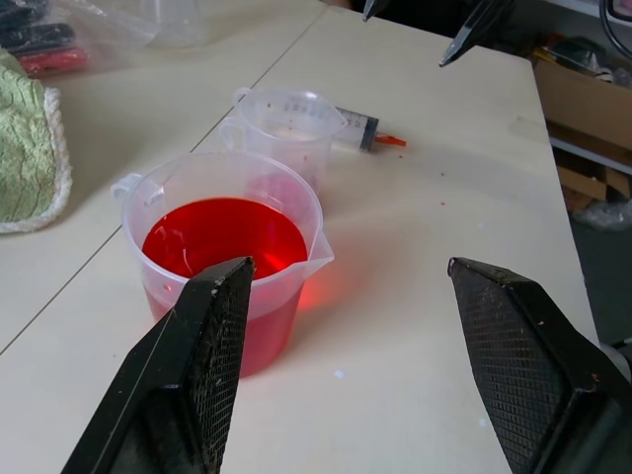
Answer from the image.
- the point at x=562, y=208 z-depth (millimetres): 421
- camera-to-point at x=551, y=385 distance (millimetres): 61
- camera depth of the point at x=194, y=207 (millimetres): 231
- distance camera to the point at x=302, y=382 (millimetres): 245
